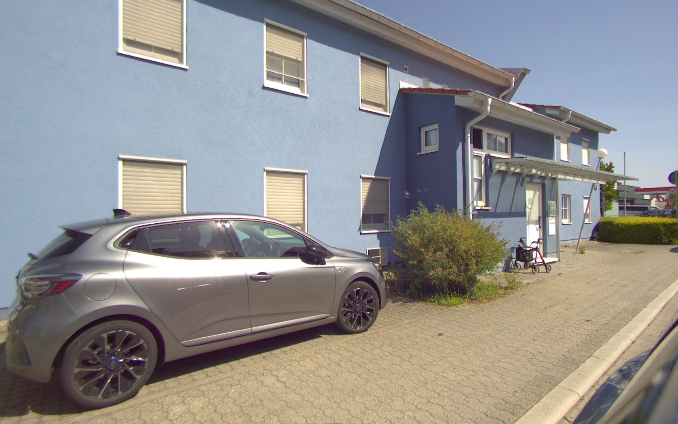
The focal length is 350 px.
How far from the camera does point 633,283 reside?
712cm

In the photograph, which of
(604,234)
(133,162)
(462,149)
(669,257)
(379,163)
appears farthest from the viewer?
(604,234)

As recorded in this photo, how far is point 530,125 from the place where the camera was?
962 cm

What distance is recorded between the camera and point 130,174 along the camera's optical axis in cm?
537

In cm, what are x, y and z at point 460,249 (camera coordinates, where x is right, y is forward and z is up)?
(209, 581, -66)

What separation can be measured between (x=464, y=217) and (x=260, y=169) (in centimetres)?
398

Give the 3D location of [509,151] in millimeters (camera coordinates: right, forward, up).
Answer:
(4601, 9240, 1435)

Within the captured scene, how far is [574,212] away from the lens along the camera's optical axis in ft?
53.0

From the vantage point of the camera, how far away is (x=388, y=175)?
851 cm

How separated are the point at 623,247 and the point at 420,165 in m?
11.1

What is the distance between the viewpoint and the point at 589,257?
11343 mm

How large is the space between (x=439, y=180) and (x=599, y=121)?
13796 millimetres

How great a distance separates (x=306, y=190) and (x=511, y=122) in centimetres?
585

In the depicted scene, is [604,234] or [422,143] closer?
[422,143]

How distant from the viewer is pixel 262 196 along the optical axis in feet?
21.6

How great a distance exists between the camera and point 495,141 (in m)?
8.95

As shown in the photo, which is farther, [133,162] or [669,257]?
[669,257]

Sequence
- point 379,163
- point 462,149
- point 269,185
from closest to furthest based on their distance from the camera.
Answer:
point 269,185 → point 462,149 → point 379,163

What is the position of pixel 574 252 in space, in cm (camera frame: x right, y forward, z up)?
(836, 1222, -150)

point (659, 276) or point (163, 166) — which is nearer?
point (163, 166)

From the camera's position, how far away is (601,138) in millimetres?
18394

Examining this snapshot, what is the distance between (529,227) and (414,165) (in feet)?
12.0

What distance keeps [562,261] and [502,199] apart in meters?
3.32
